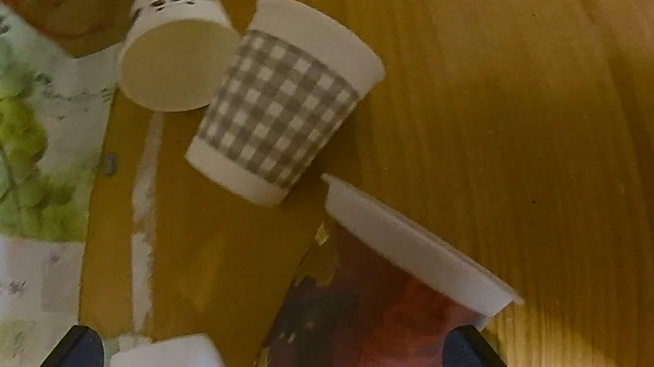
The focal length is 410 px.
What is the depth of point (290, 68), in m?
0.158
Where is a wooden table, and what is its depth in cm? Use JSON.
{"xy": [564, 140], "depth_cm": 16.6}
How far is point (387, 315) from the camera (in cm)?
11.4
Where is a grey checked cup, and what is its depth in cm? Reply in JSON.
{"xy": [282, 101], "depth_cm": 16.2}
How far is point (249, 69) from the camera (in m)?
0.165
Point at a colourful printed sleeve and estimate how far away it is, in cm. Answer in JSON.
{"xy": [334, 352], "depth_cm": 12.2}
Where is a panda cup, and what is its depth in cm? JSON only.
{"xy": [175, 35], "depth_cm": 18.8}
